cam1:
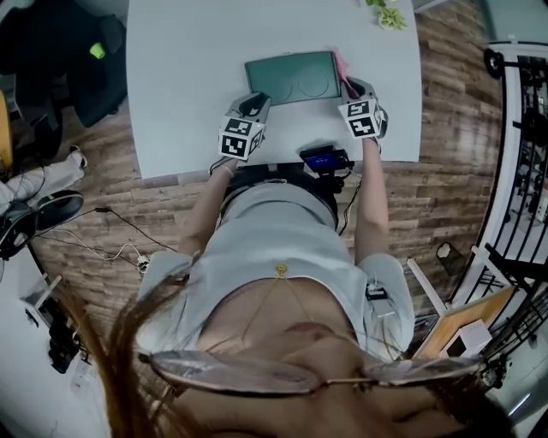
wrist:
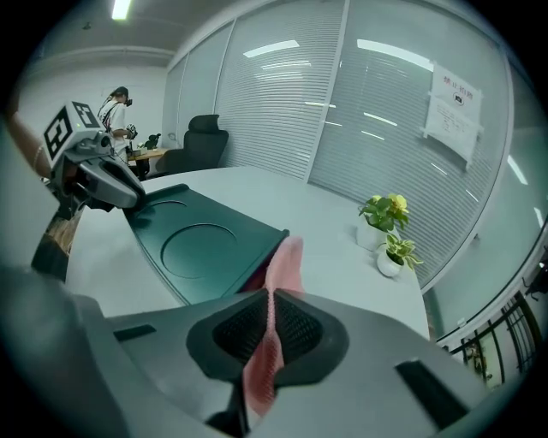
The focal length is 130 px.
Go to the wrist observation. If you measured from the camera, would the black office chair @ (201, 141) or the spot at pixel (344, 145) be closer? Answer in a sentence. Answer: The spot at pixel (344, 145) sits closer.
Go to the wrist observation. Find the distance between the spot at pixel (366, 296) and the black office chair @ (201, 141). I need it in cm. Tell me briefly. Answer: Straight line: 139.6 cm.
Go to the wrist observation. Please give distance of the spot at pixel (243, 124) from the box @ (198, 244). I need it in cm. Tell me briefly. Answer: Around 109.2 cm, point to point.
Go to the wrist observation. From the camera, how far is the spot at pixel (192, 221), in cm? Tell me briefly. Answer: 15.6 cm from the camera.
